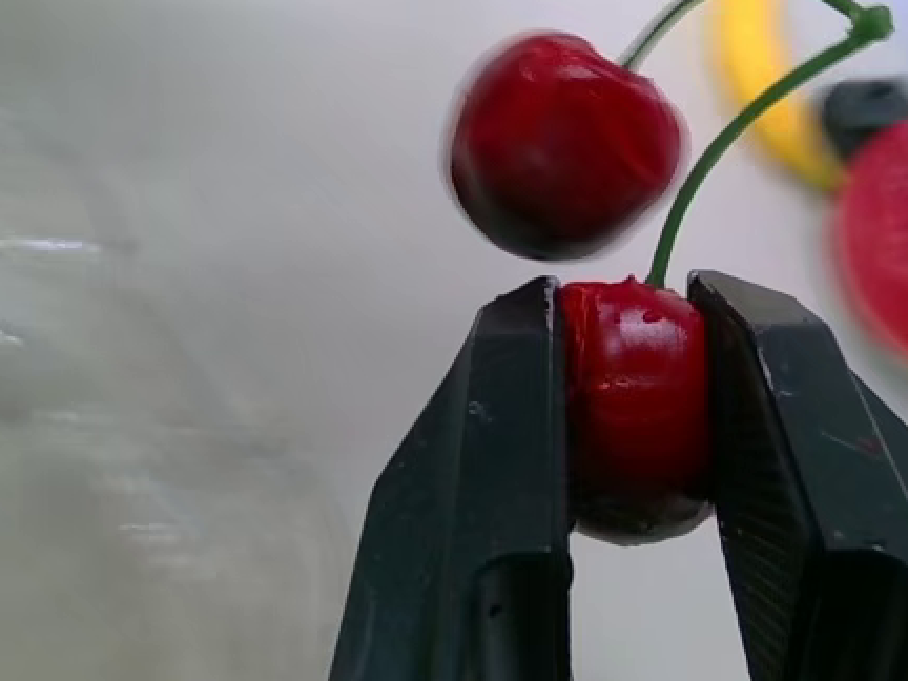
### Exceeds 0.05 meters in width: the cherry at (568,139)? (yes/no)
no

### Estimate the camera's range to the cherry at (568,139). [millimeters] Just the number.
88

